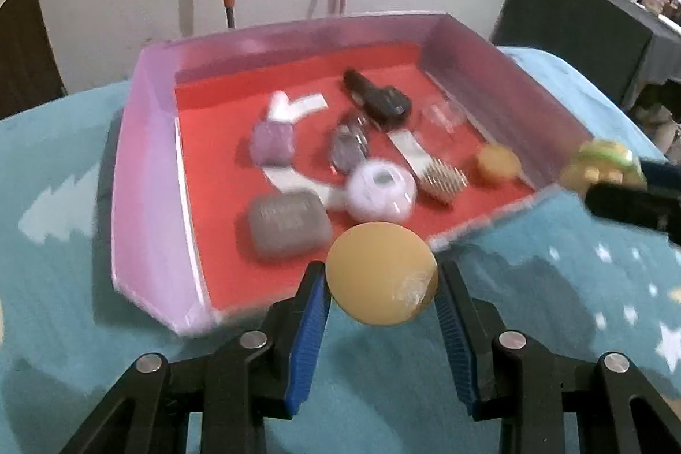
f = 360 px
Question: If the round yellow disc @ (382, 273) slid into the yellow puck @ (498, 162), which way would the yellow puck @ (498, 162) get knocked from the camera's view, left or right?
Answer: Right

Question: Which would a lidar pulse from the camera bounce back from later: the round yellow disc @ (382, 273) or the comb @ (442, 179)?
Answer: The comb

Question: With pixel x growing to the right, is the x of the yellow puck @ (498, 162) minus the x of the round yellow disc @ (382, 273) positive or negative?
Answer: Positive

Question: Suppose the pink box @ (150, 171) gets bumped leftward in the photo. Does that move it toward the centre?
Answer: No

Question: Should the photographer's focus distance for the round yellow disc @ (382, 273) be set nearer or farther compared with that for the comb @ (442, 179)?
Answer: Nearer

